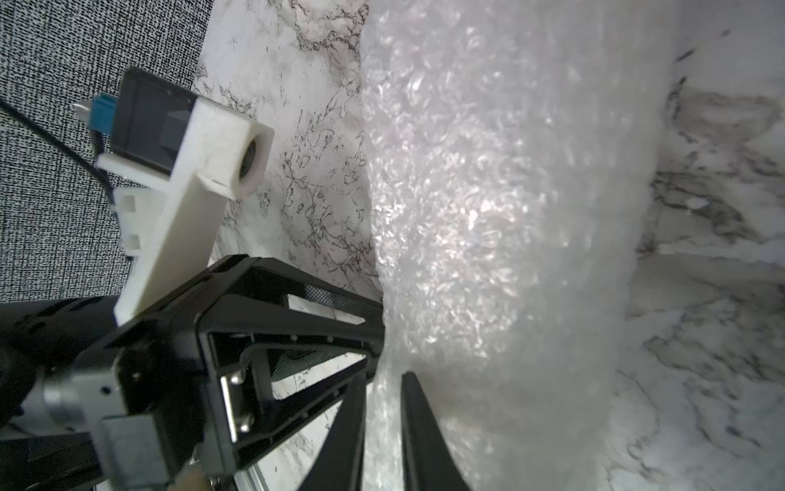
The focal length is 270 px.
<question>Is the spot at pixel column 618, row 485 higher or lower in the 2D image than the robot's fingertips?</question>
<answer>Lower.</answer>
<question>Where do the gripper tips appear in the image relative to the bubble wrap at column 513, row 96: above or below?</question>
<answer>Below.</answer>
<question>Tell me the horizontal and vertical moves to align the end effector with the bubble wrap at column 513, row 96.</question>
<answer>Right: 0.032 m; up: 0.087 m.</answer>
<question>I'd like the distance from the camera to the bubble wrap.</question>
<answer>0.069 m.</answer>
